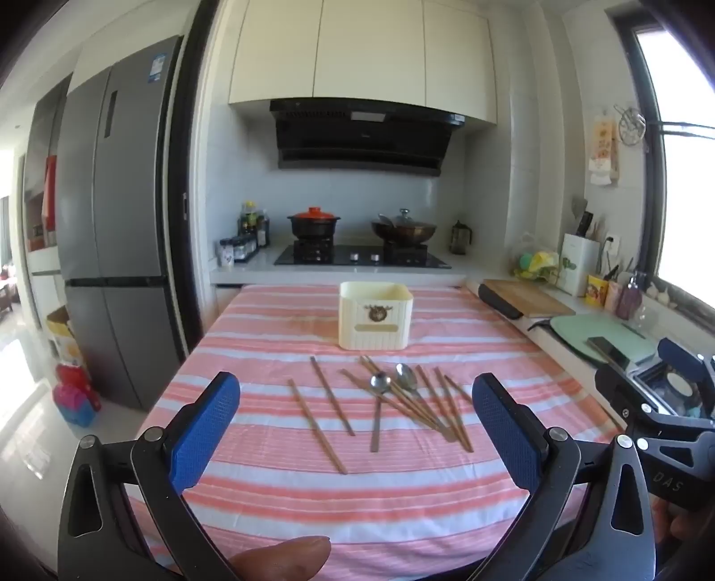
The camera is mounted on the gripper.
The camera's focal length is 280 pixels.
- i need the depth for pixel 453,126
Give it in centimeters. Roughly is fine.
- It's 109 centimeters away.
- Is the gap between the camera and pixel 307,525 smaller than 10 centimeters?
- no
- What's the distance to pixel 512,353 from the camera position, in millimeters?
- 604 millimeters from the camera.
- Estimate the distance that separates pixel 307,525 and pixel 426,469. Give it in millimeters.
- Roughly 177 millimeters in a straight line.
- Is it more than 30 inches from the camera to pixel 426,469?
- no
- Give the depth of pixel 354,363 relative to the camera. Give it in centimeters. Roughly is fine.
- The camera is 57 centimeters from pixel 354,363.
